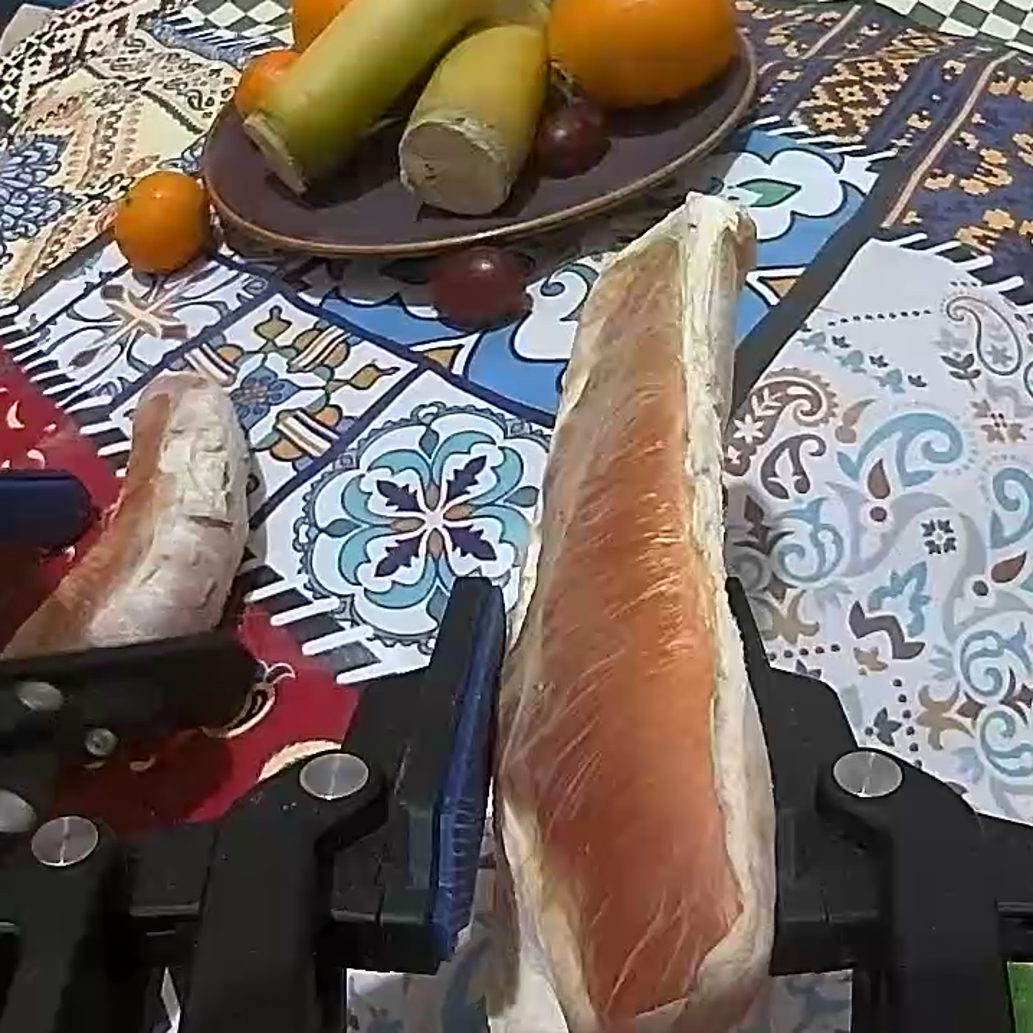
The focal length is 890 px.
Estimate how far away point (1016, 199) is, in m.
0.24
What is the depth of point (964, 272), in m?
0.22
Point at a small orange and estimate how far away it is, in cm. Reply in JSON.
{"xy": [640, 26], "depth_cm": 26.1}
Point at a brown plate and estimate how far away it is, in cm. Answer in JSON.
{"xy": [361, 215], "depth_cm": 26.9}
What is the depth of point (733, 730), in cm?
7.1
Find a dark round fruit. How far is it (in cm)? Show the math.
Location: (472, 287)
Endpoints: (431, 291), (525, 283)
Size in pixels = sqrt((525 - 431)^2 + (291 - 283)^2) = 94 px
Real size: about 2.5 cm
Depth = focal length * real size / size in pixels = 890 * 2.5 / 94 = 23.7 cm
